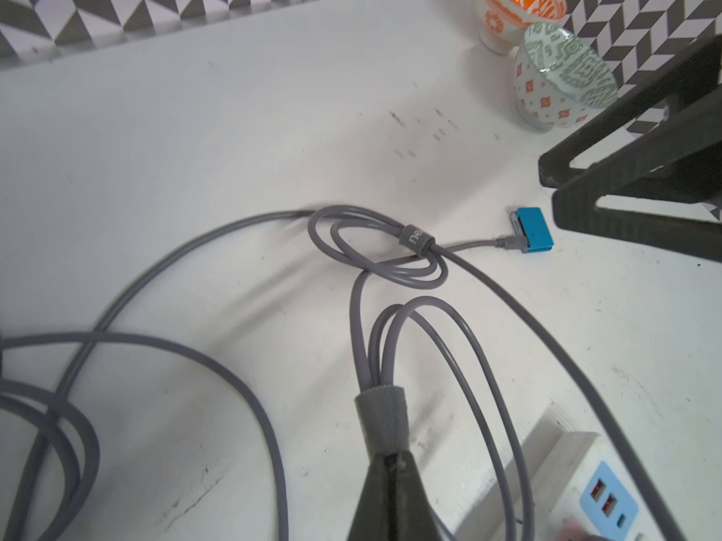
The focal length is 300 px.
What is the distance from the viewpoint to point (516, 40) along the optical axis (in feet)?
1.222

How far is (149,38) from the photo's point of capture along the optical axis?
29.1 cm

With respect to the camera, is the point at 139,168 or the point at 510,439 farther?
the point at 139,168

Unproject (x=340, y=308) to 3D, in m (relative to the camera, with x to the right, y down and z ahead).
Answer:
(-0.013, 0.027, 0.215)

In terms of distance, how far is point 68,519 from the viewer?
13.8cm

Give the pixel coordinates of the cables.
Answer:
[416,239]

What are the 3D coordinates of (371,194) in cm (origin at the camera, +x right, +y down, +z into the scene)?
(1.1, -6.1, 26.8)

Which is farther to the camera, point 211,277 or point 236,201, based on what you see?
point 236,201

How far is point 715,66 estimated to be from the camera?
129 millimetres

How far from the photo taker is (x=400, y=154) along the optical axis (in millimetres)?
298

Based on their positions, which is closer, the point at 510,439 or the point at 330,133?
the point at 510,439

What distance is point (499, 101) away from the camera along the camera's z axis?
1.234ft

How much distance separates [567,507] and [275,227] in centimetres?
25.0

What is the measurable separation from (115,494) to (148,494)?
0.047 feet

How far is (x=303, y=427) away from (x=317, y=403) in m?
0.015

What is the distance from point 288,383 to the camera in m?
0.187

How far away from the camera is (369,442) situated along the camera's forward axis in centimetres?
9.4

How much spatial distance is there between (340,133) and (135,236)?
0.603 feet
